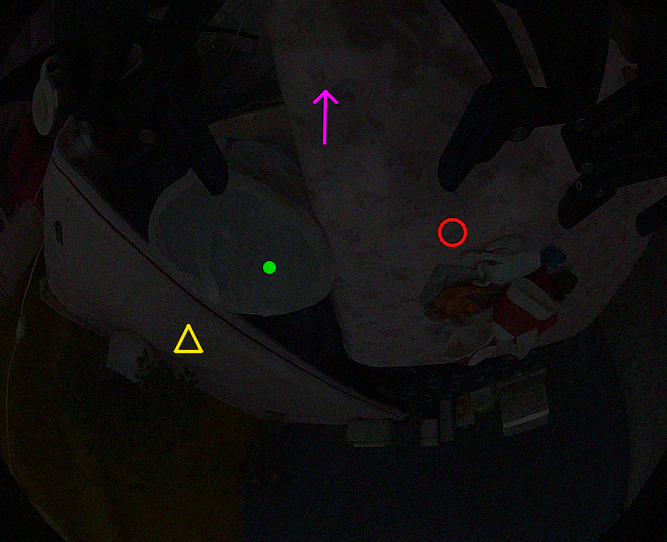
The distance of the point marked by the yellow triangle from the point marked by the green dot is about 28 cm.
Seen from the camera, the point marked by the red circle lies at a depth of 28 cm.
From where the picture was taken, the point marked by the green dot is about 46 cm away.
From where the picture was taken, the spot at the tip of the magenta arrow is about 18 cm away.
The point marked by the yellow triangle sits 51 cm from the camera.
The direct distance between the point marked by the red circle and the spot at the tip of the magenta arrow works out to 20 cm.
